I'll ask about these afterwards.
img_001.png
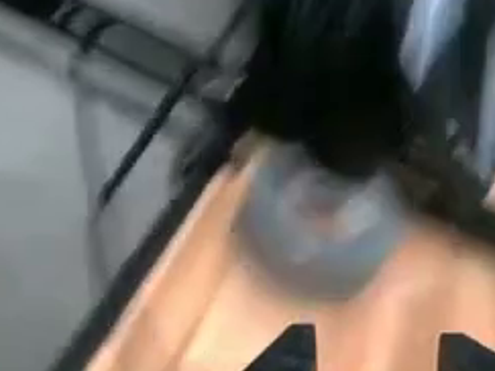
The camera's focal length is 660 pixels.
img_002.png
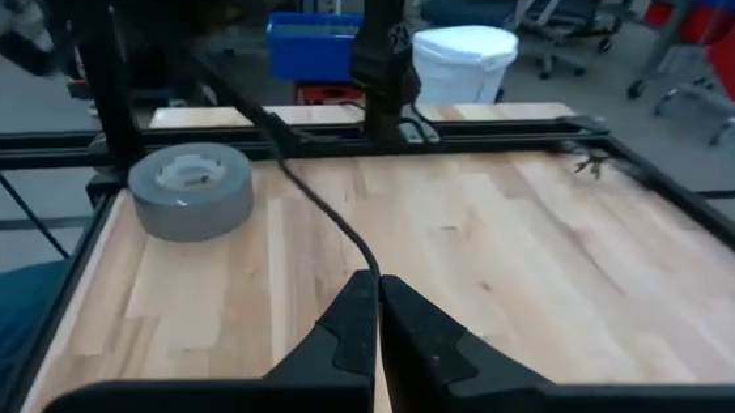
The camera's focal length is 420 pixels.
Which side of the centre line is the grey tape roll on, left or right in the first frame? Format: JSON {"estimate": "right"}
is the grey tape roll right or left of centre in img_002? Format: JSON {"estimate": "left"}
